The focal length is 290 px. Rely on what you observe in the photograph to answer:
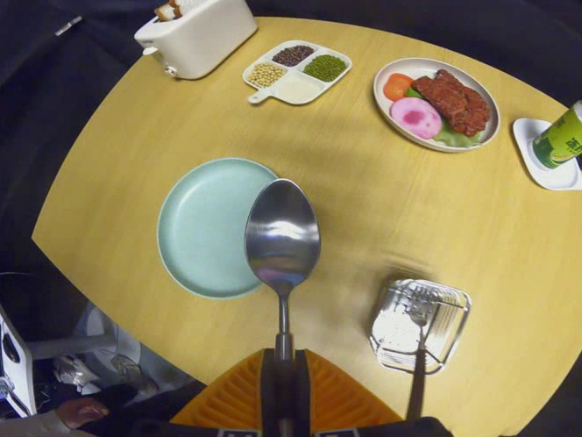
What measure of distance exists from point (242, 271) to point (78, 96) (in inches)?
36.89

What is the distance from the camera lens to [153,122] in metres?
0.485

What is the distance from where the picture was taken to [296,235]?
143mm

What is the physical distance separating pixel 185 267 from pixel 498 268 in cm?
43.1

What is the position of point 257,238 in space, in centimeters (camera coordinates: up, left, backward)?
(-1.1, 1.7, -14.2)

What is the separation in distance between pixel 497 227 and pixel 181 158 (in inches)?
19.26

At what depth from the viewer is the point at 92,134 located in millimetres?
537

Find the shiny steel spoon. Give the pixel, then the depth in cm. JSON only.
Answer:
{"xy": [282, 240], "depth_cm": 14.1}

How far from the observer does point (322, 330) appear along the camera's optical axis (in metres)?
0.331

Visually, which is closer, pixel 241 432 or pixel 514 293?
pixel 241 432

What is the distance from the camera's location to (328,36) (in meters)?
0.468

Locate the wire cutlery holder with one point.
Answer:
(420, 325)

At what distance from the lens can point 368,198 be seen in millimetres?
366

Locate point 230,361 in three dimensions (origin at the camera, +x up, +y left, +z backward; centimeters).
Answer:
(-22.3, 8.4, -34.1)

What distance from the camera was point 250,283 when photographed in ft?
1.159

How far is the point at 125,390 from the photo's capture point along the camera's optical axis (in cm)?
109.8

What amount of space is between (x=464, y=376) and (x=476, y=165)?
0.332 m

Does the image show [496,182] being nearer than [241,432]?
No

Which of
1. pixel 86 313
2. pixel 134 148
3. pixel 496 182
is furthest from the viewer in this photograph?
pixel 86 313
